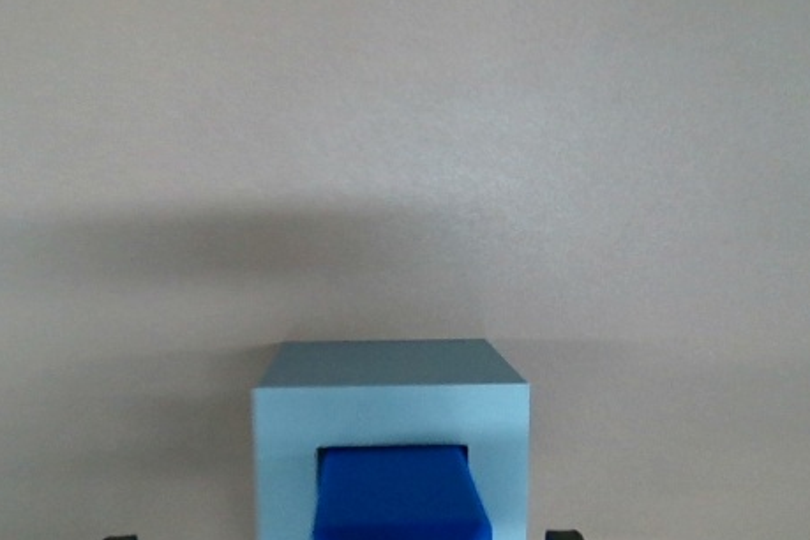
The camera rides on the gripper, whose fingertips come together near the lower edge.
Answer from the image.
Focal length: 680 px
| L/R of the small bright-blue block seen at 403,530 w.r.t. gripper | right |
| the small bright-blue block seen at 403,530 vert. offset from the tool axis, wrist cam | 1 cm down |
